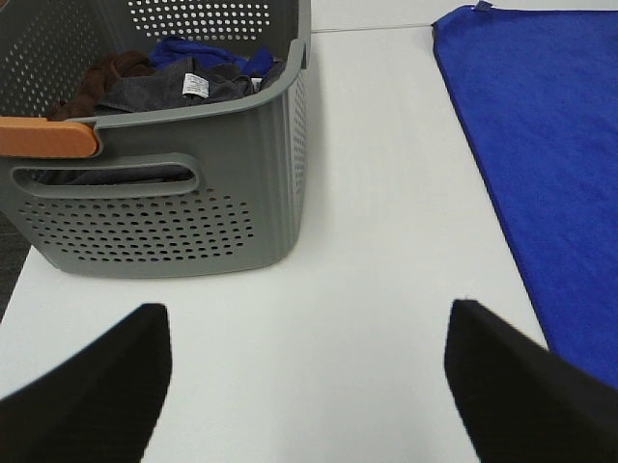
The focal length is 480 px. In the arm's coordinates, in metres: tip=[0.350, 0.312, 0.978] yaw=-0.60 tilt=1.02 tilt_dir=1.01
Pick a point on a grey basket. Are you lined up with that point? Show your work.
Grey basket: pixel (175, 193)
Where the gripper would land if lowered vertically: below the picture
Offset right in the picture ≈ -0.095 m
Offset up in the picture ≈ 0.158 m
Picture right, in the arm's axes = (cos(yaw), sin(yaw)) = (cos(-0.60), sin(-0.60)) = (0.825, -0.565)
Picture up, in the arm's axes = (-sin(yaw), cos(yaw)) = (0.565, 0.825)
Move = offset right × picture right + offset up × picture up = -0.095 × (0.825, -0.565) + 0.158 × (0.565, 0.825) = (0.011, 0.184) m
Target = tip + move = (0.350, 0.312) + (0.011, 0.184) = (0.361, 0.496) m
Distance to move = √(0.011² + 0.184²) = 0.184 m
Lined up (within 0.02 m)? 0.184 ≥ 0.02, so no
